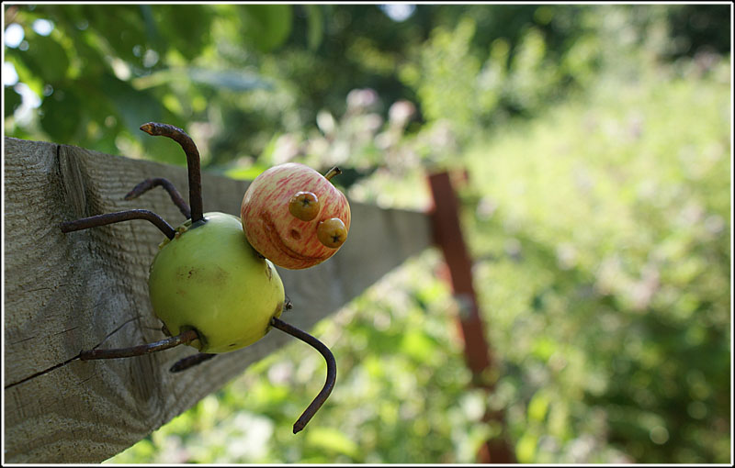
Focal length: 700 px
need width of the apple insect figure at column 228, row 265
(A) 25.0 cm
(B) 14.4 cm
B
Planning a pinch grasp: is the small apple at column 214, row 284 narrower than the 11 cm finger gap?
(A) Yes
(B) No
A
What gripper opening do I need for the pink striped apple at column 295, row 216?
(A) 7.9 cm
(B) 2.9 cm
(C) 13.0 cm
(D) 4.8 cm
D
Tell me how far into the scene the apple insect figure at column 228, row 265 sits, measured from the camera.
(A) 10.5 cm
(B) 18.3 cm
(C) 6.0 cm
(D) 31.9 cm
D
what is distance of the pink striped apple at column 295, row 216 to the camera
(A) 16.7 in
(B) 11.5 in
B
